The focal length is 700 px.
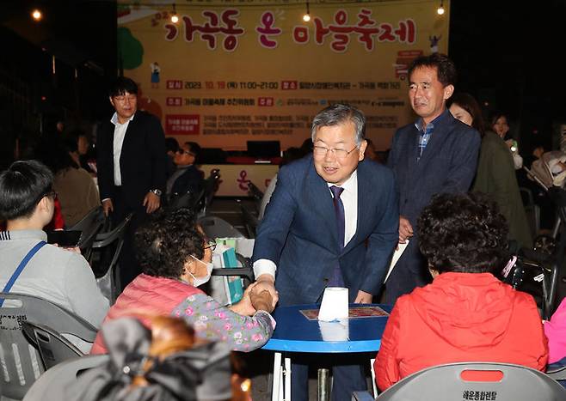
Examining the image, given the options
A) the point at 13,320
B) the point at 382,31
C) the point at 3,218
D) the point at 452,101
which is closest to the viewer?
the point at 13,320

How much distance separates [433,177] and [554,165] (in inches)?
117

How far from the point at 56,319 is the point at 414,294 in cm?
125

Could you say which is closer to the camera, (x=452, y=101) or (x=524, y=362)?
(x=524, y=362)

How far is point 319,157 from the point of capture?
2.88 metres

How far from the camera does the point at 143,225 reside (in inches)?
102

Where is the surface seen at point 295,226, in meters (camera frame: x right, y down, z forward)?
(0.06, 0.11, 3.14)

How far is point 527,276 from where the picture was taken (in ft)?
18.1

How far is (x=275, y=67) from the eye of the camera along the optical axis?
13.8 meters

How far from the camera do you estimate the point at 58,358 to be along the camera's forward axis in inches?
90.6

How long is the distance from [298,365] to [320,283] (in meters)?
0.42

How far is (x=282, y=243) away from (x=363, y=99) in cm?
1101

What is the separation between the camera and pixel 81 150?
9.82 meters

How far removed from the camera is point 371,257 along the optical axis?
10.5 feet

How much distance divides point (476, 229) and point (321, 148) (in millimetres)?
862

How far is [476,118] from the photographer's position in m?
4.50

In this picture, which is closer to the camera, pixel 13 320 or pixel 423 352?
pixel 423 352

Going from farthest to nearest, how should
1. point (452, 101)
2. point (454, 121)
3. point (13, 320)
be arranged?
1. point (452, 101)
2. point (454, 121)
3. point (13, 320)

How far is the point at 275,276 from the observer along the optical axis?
10.7 ft

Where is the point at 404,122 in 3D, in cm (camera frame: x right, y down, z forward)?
(234, -151, 1355)

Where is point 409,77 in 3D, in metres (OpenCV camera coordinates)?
(0.68, -0.66, 3.80)

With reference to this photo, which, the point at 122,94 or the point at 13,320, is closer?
the point at 13,320

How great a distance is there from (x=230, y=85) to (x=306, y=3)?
2.18m
